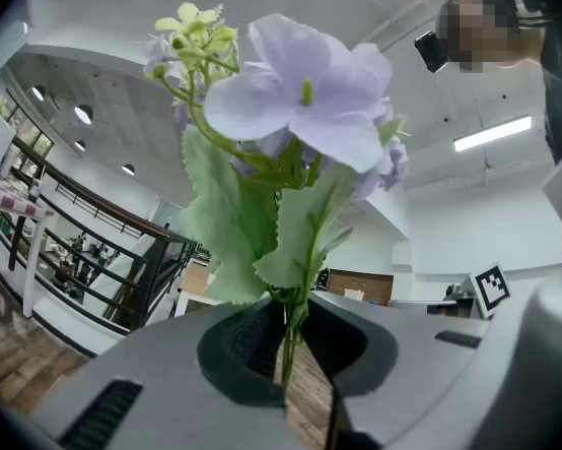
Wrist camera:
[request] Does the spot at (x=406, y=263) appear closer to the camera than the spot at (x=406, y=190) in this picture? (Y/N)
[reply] Y.
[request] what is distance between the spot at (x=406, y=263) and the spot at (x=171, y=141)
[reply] 6.21 meters.
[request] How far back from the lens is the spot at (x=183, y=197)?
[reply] 5.40 meters.
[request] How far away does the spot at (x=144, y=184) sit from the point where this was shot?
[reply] 3.83 meters.
